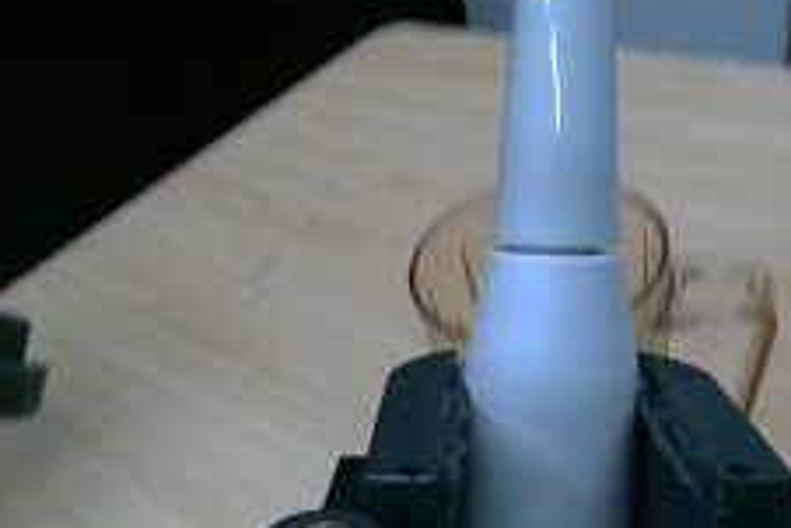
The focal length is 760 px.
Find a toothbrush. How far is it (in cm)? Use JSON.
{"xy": [547, 365], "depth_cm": 8.8}
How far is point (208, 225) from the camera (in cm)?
47.0
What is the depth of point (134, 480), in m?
0.331
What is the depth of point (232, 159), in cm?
52.4
